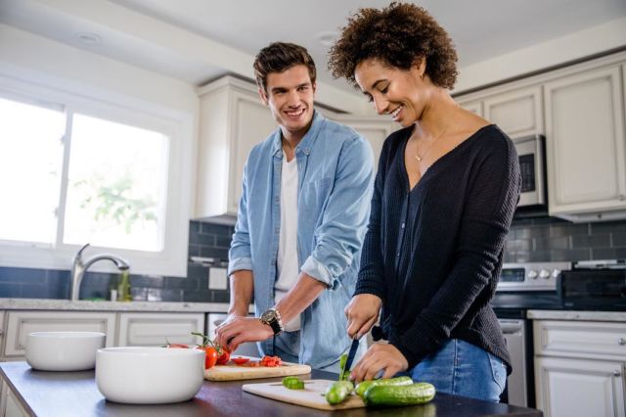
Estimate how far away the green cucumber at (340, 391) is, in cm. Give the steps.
Opposite edges: (325, 393), (352, 393)
Real size ≈ 3.3 cm
Size in pixels = 352 − 325 = 27 px
Focal length ≈ 590 px
Depth = focal length × real size ÷ size in pixels = 590 × 3.3 ÷ 27 = 72.1 cm
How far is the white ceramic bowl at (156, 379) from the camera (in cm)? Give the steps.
Opposite edges: (95, 375), (204, 375)
Real size ≈ 14.3 cm
Size in pixels = 204 − 95 = 109 px
Depth = focal length × real size ÷ size in pixels = 590 × 14.3 ÷ 109 = 77.4 cm
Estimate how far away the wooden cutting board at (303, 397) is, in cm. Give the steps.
Opposite edges: (249, 393), (353, 393)
Real size ≈ 14.5 cm
Size in pixels = 353 − 249 = 104 px
Depth = focal length × real size ÷ size in pixels = 590 × 14.5 ÷ 104 = 82.3 cm
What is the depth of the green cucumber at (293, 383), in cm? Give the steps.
Opposite edges: (281, 382), (304, 383)
Real size ≈ 3.3 cm
Size in pixels = √((304 − 281)² + (383 − 382)²) = 23 px
Depth = focal length × real size ÷ size in pixels = 590 × 3.3 ÷ 23 = 84.7 cm
